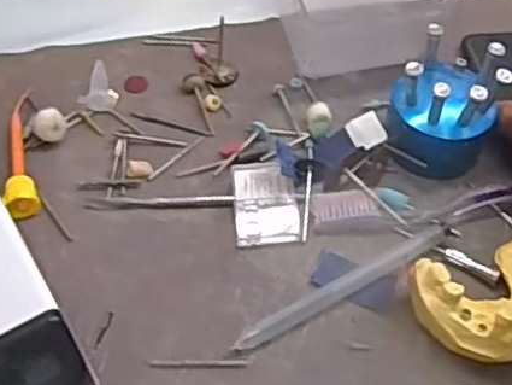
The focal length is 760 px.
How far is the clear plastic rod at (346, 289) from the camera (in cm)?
38.1
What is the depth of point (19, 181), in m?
0.408
